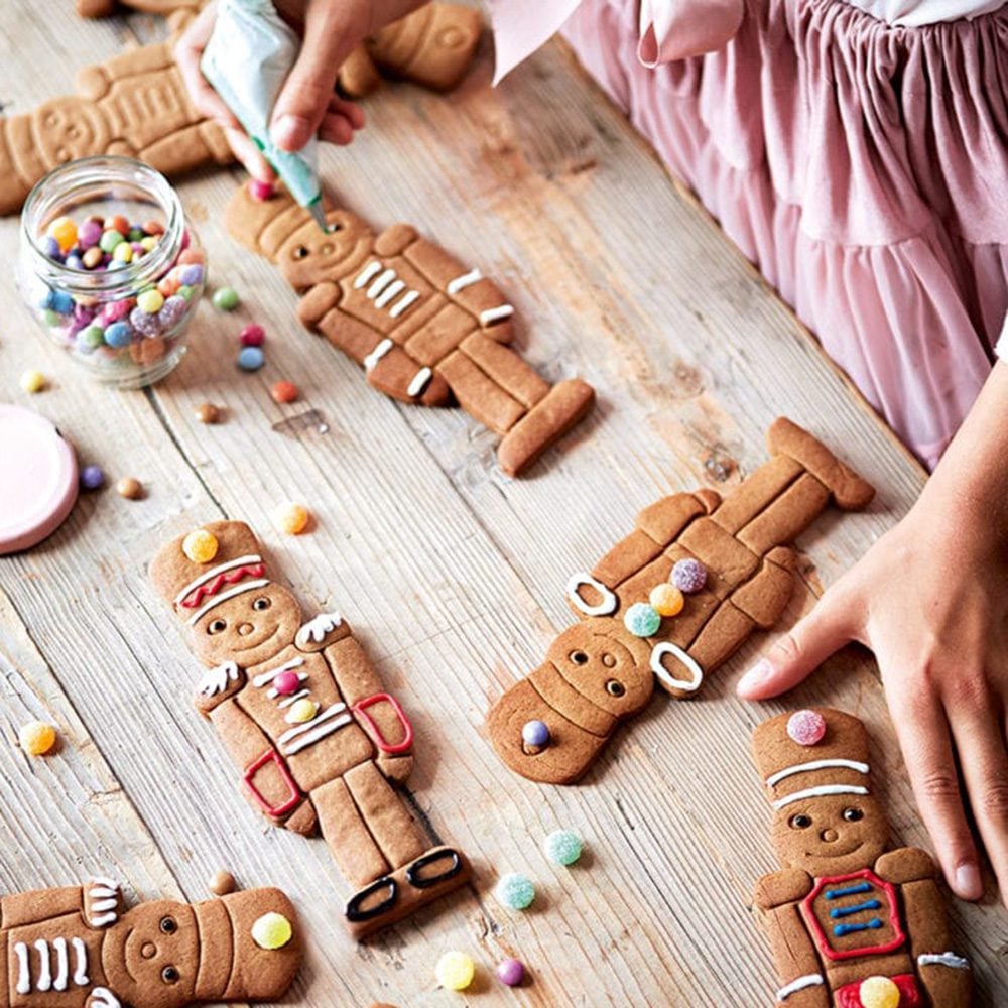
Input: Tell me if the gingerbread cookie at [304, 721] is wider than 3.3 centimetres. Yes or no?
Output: yes
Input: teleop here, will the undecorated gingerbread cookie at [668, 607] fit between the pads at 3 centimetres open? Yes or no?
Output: no
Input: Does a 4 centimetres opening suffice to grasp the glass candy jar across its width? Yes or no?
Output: no
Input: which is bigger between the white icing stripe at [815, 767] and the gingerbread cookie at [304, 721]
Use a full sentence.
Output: Out of the white icing stripe at [815, 767] and the gingerbread cookie at [304, 721], the one that is bigger in person is the gingerbread cookie.
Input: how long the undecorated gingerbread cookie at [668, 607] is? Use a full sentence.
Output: Taking its longest dimension, the undecorated gingerbread cookie at [668, 607] measures about 14.0 centimetres.
